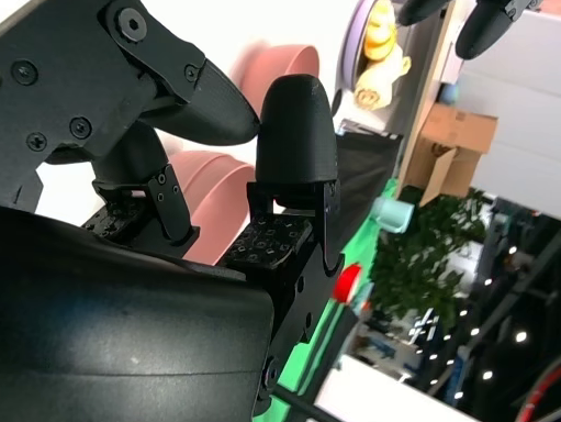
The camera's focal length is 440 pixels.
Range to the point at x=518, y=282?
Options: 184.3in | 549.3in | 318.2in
184.3in
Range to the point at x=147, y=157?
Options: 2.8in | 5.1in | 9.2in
5.1in
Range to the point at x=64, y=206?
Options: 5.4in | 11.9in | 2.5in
11.9in
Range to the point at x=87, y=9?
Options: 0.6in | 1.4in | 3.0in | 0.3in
3.0in
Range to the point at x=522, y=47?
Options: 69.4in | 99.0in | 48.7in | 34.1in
69.4in
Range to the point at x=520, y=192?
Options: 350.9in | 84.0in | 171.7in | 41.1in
84.0in
